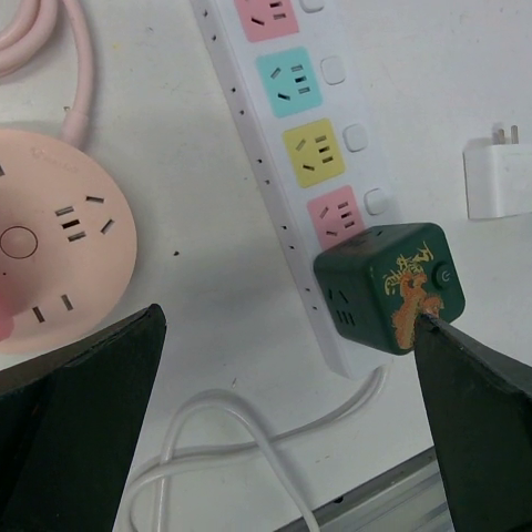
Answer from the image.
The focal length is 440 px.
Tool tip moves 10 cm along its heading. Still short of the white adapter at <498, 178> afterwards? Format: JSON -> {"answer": true}
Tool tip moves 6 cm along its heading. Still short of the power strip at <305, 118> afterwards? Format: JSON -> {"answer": true}
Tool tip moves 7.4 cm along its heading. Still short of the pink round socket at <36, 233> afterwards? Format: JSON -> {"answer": false}
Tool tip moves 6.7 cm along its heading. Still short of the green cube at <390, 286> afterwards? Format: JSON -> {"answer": false}
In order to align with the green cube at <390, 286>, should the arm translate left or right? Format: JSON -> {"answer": "right"}
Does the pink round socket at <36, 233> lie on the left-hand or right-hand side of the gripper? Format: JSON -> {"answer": "left"}
